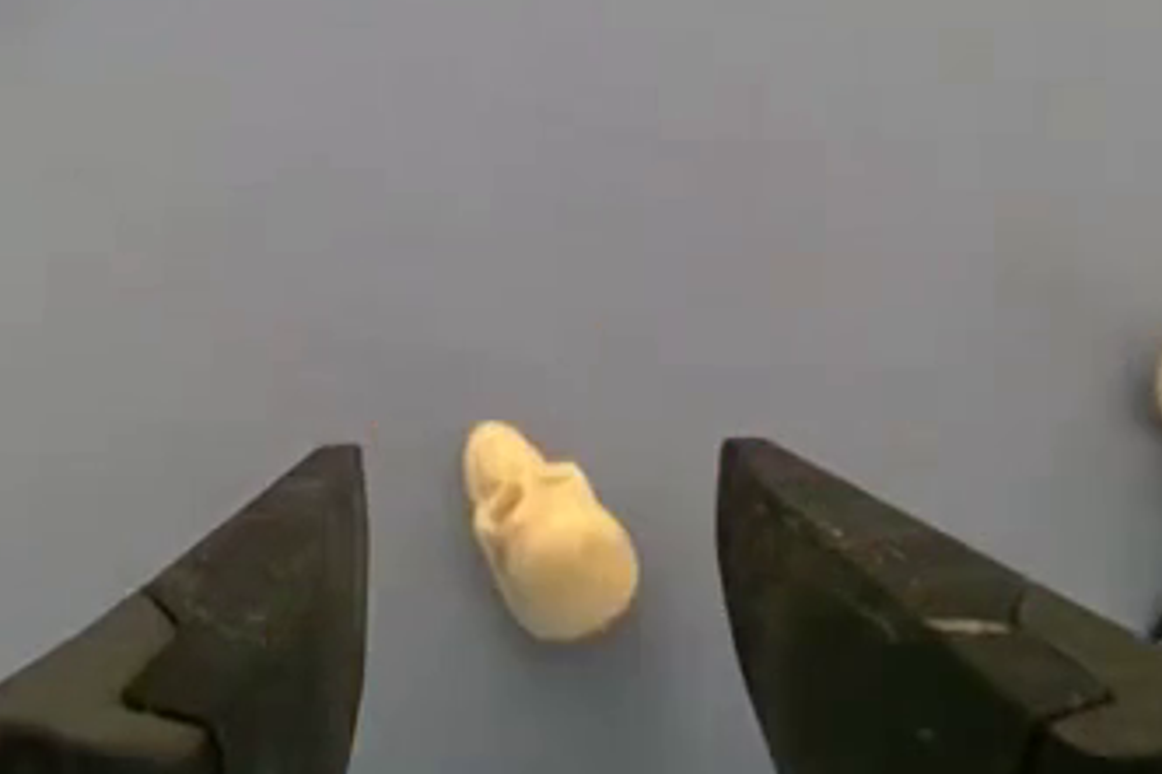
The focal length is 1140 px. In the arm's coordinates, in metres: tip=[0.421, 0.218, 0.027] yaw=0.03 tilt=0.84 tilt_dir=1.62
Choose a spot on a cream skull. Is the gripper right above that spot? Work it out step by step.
Cream skull: at (547, 534)
Spot straight below the gripper: (534, 541)
Offset right in the picture ≈ 0.002 m
Offset up in the picture ≈ 0.000 m
Picture right, in the arm's axes = (cos(yaw), sin(yaw)) = (cos(0.03), sin(0.03)) = (1.000, 0.030)
Picture up, in the arm's axes = (-sin(yaw), cos(yaw)) = (-0.030, 1.000)
Move = offset right × picture right + offset up × picture up = 0.002 × (1.000, 0.030) + 0.000 × (-0.030, 1.000) = (0.002, 0.000) m
Goal = tip + move = (0.421, 0.218) + (0.002, 0.000) = (0.423, 0.218) m
Length of the move = √(0.002² + 0.000²) = 0.002 m
Lined up (within 0.02 m)? 0.002 < 0.02, so yes
